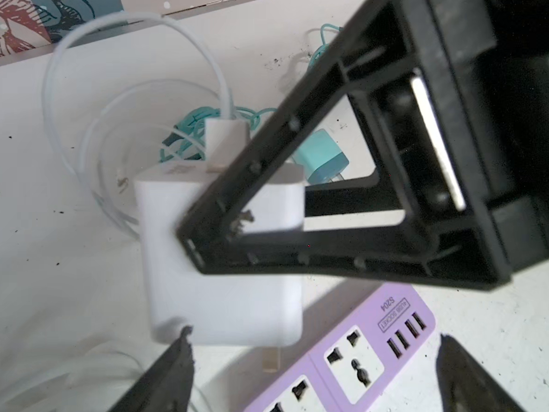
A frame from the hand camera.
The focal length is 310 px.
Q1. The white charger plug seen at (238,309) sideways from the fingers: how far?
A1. left by 2.2 centimetres

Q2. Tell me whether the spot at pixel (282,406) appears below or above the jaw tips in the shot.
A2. below

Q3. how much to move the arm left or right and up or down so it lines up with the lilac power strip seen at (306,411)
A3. left by 0.4 centimetres, down by 12.4 centimetres

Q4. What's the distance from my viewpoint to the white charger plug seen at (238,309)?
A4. 9.3 centimetres

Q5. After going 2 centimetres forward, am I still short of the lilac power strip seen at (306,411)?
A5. yes

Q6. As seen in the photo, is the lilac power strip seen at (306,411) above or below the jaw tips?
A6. below

